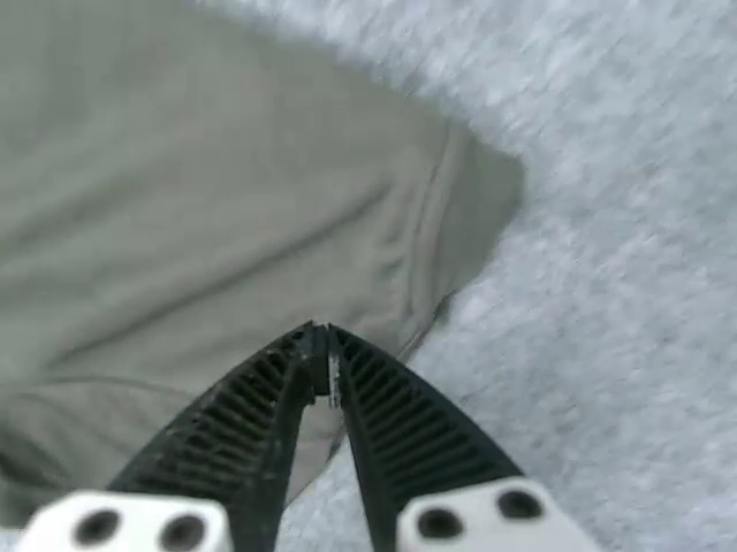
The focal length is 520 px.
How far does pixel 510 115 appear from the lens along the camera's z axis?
156mm

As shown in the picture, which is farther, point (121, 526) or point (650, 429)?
point (650, 429)

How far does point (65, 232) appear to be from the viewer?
0.17 metres

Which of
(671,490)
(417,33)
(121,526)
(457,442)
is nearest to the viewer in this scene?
(121,526)

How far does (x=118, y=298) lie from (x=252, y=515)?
0.411 feet

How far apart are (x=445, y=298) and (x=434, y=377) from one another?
0.112 feet

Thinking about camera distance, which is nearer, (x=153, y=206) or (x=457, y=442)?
(x=457, y=442)

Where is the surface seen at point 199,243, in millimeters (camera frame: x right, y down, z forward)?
(-54, -8, 176)

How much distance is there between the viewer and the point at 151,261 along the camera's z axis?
17.8 centimetres

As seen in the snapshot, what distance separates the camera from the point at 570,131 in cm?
15.8

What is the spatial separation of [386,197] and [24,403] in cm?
15.8

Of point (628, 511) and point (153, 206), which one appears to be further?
point (628, 511)

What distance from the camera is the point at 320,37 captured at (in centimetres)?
14.8

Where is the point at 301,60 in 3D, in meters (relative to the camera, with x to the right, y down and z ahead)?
(-0.017, -0.060, 0.151)

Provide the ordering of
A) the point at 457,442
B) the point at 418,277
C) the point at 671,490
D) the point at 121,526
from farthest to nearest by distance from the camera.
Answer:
the point at 671,490
the point at 418,277
the point at 457,442
the point at 121,526

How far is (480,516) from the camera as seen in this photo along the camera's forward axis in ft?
0.24

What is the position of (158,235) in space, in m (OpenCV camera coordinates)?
(-0.068, -0.011, 0.175)

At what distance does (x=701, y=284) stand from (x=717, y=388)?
0.153 ft

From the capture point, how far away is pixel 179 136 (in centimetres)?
16.2

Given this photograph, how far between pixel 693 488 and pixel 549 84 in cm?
17.9

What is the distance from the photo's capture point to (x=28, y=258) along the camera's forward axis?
0.588 feet

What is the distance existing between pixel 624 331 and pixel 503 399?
0.163 ft

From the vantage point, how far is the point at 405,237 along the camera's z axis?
0.17 metres
